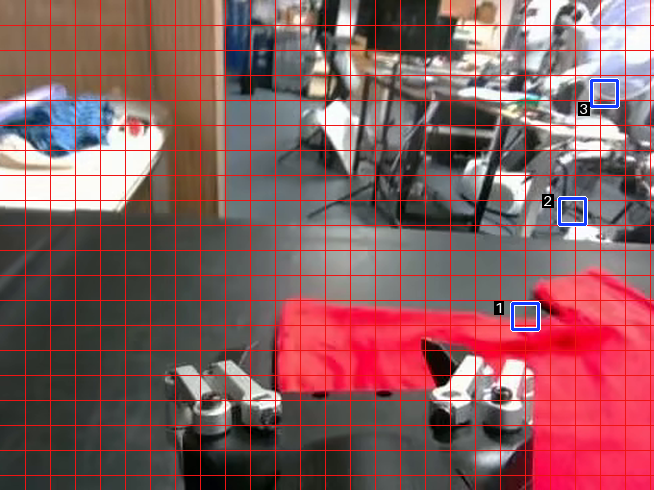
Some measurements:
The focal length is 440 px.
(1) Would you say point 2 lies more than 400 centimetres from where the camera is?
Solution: No
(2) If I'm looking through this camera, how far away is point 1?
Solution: Close to 48.7 centimetres.
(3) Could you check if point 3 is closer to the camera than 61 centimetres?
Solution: No
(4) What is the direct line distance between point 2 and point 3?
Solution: Around 182.8 centimetres, point to point.
